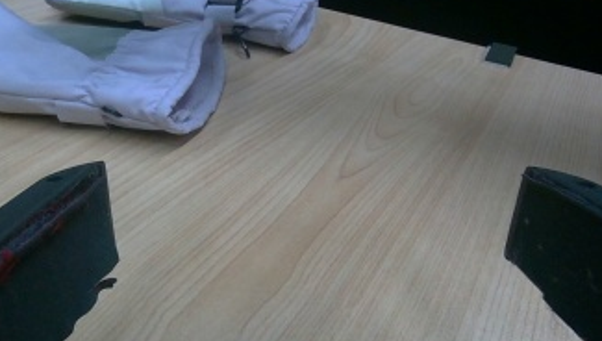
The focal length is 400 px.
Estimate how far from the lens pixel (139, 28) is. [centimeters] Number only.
35.4
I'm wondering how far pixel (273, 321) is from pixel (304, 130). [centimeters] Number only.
12.7
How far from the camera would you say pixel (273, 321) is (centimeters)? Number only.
14.1
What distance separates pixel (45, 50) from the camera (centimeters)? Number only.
21.9
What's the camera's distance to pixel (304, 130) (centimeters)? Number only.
24.1
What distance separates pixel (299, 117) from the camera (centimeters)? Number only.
25.3
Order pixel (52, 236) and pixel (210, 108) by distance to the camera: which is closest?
pixel (52, 236)
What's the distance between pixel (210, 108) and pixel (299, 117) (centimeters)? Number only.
5.5
